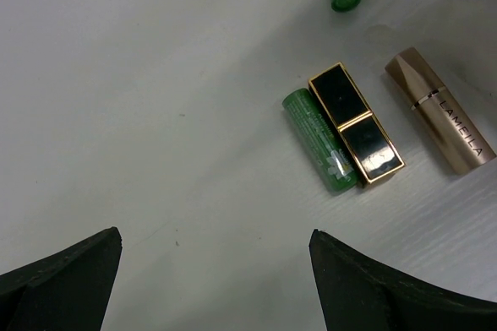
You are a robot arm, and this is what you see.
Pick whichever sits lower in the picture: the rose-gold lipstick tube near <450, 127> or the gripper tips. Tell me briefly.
In the picture, the gripper tips appear lower than the rose-gold lipstick tube near <450, 127>.
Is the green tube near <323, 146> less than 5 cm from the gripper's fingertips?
No.
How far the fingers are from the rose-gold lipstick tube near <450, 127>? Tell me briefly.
14.7 cm.
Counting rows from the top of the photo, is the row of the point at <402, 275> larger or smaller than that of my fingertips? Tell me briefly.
The row number is larger for the point at <402, 275>.
